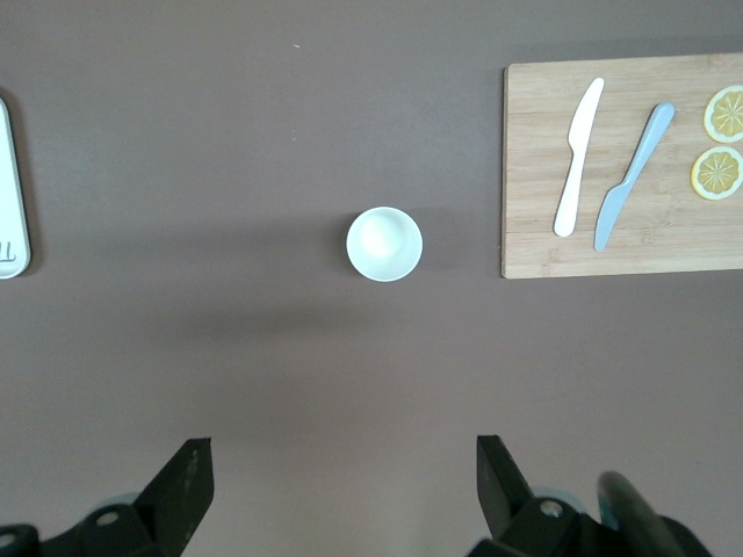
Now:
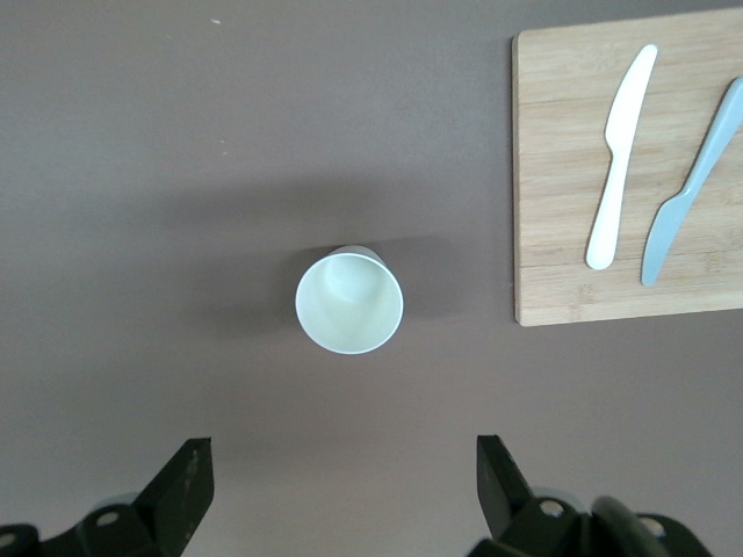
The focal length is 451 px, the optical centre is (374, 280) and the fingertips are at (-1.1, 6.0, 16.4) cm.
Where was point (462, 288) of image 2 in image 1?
[462, 248]
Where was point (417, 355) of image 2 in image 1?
[426, 300]
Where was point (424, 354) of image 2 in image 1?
[431, 299]
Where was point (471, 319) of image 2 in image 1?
[468, 273]
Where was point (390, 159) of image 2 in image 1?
[414, 150]
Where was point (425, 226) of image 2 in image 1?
[437, 200]
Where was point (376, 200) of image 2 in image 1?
[403, 179]
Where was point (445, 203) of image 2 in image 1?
[452, 184]
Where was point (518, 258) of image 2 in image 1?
[504, 226]
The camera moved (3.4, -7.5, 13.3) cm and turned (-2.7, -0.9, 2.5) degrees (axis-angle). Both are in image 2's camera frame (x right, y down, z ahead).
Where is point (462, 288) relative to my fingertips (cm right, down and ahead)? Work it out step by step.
Match in image 1: (462, 248)
Lens distortion: small
Corrected for the turn = (462, 248) rotated by (2.7, 0.9, -2.5) degrees = (468, 222)
Shift in y = 222 − 288 = -66 px
Pixels from centre = 222 − 280 = -58 px
Depth = (focal length × move down − pixels from centre × move ahead) ÷ shift = (451 × (-7.5) − (-58) × 13.3) ÷ (-66) = (-3382.5 − (-771.4)) ÷ (-66) = -2611.1 ÷ (-66) = 39.6 cm
Right of the camera = (x − centre x) × depth ÷ focal length = (462 − 374) × 39.6 ÷ 451 = 7.7 cm
Down from the camera = (y − centre y) × depth ÷ focal length = (288 − 280) × 39.6 ÷ 451 = 0.7 cm
Offset = (right, down, depth) − fingertips = (7.7, 0.7, 39.6) − (-1.1, 6.0, 16.4) = (8.8, -5.3, 23.2) cm
Between the fingers? no
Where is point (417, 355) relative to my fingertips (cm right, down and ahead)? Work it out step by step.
Match in image 1: (426, 300)
Lens distortion: small
Corrected for the turn = (426, 300) rotated by (2.7, 0.9, -2.5) degrees = (434, 276)
Shift in y = 276 − 355 = -79 px
Pixels from centre = 276 − 280 = -4 px
Depth = (focal length × move down − pixels from centre × move ahead) ÷ shift = (451 × (-7.5) − (-4) × 13.3) ÷ (-79) = (-3382.5 − (-53.2)) ÷ (-79) = -3329.3 ÷ (-79) = 42.1 cm
Right of the camera = (x − centre x) × depth ÷ focal length = (417 − 374) × 42.1 ÷ 451 = 4.0 cm
Down from the camera = (y − centre y) × depth ÷ focal length = (355 − 280) × 42.1 ÷ 451 = 7.0 cm
Offset = (right, down, depth) − fingertips = (4.0, 7.0, 42.1) − (-1.1, 6.0, 16.4) = (5.1, 1.0, 25.7) cm
Between the fingers? no
